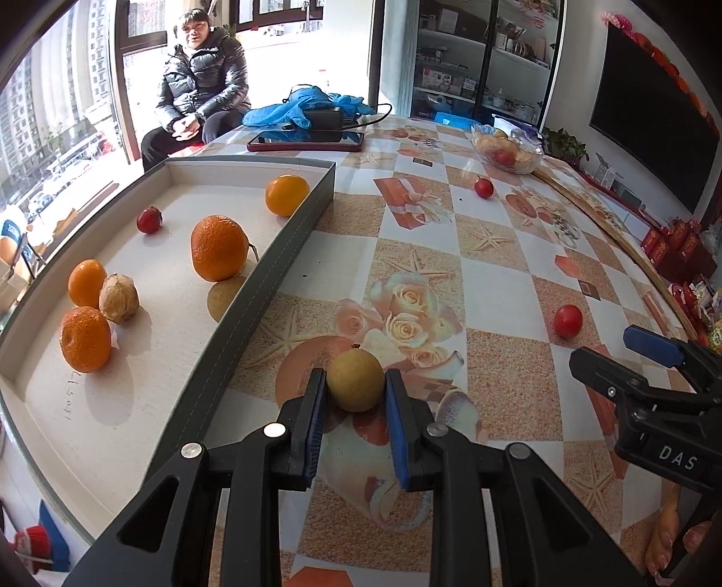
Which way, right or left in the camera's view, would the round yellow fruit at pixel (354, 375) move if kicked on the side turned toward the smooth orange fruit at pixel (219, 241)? right
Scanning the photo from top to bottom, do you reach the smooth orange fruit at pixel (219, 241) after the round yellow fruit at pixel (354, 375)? no
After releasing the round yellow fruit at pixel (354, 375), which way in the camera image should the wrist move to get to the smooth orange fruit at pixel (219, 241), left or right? left
